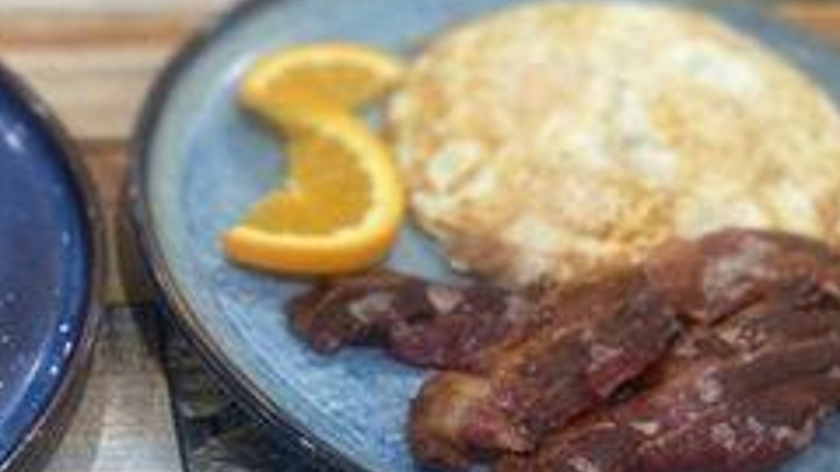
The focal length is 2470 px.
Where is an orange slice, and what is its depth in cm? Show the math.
Position in the image: (323, 204)
Edges: (257, 267), (386, 148)
Span in pixels = √((386 - 257)² + (267 - 148)²) = 176 px
Physical span ≈ 5.0 cm
Depth = focal length · physical span / span in pixels = 2470 · 5.0 / 176 = 70.2 cm
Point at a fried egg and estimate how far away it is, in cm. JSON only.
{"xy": [617, 141], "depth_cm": 71.5}
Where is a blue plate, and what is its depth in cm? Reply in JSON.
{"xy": [358, 393], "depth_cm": 65.5}
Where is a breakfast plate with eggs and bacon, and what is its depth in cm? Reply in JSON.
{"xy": [589, 274], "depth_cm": 68.8}
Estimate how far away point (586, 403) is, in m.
0.644
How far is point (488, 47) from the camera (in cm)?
75.0
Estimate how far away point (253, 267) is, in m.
0.685
